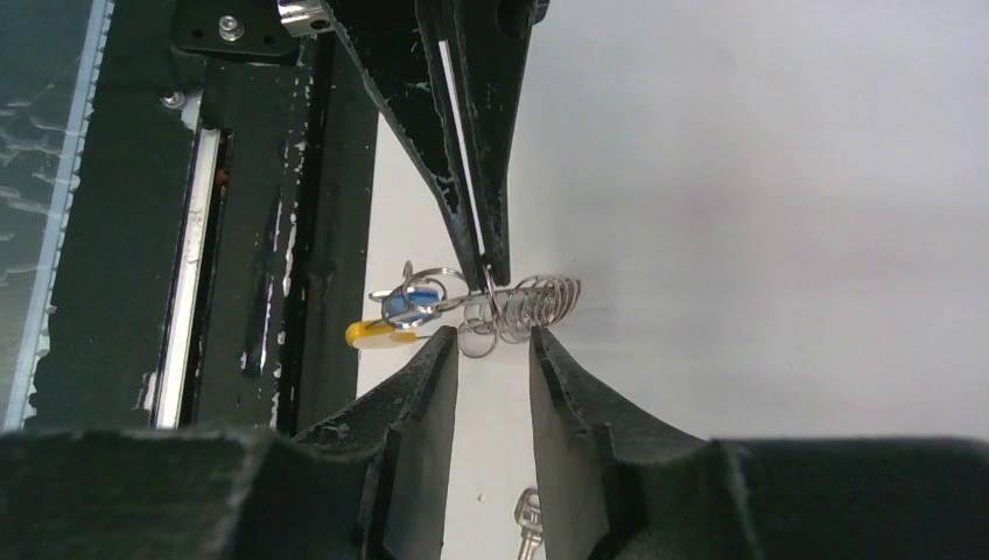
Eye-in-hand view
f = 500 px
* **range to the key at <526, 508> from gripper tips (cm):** 16
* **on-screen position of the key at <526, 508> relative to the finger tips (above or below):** below
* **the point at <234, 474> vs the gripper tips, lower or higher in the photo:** lower
